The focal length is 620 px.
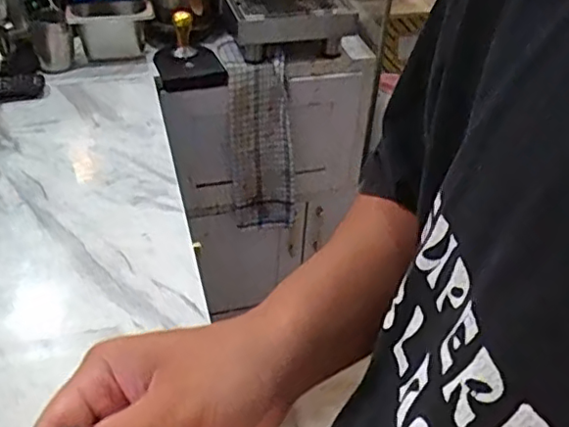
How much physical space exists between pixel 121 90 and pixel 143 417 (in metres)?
1.00

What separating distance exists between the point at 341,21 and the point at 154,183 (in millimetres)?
564

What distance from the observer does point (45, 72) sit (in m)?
1.15

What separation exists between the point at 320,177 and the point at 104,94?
1.708 ft

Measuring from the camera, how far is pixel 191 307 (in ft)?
2.49

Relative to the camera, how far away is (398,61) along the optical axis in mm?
1521

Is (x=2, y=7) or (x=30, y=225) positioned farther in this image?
(x=2, y=7)

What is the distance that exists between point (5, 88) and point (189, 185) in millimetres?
404

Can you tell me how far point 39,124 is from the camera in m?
1.05

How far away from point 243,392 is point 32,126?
0.90m

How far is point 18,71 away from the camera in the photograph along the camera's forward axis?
1221mm

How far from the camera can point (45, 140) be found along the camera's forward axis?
40.24 inches

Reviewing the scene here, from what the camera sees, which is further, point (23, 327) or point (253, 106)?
point (253, 106)

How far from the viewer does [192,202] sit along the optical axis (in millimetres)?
1348

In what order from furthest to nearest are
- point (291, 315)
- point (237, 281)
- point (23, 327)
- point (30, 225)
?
point (237, 281) > point (30, 225) > point (23, 327) > point (291, 315)

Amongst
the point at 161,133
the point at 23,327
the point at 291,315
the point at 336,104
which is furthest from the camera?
the point at 336,104

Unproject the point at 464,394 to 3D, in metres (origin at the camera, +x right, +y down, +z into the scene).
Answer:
(0.068, 0.068, 0.237)

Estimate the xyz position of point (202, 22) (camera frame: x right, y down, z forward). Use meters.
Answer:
(-0.166, -0.387, 1.255)

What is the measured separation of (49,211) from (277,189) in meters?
0.61

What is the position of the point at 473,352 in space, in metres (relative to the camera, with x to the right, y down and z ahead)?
(0.072, 0.052, 0.237)

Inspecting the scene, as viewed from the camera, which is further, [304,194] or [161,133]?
[304,194]

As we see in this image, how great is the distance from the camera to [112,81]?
119.4cm

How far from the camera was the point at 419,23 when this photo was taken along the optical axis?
1484mm
